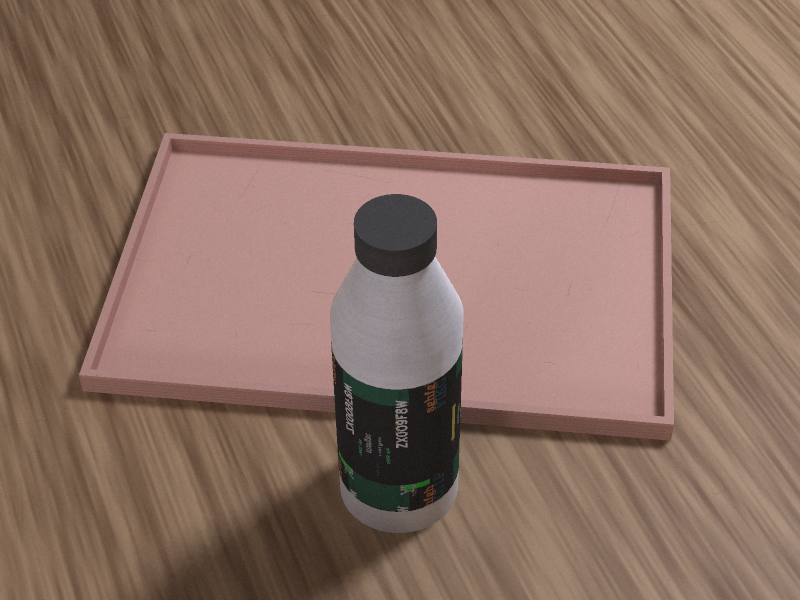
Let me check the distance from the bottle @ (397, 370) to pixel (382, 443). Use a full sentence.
distance from the bottle @ (397, 370) to pixel (382, 443) is roughly 4 cm

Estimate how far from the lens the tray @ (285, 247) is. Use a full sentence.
From the viewpoint of this photo, the tray @ (285, 247) is 75 cm away.

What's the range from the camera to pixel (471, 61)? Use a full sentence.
In this image, the depth of pixel (471, 61) is roughly 86 cm.

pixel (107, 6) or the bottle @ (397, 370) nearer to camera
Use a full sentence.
Of pixel (107, 6) and the bottle @ (397, 370), the camera is closer to the bottle @ (397, 370).

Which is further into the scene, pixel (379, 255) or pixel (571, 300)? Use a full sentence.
Of pixel (379, 255) and pixel (571, 300), the one farther from the camera is pixel (571, 300).

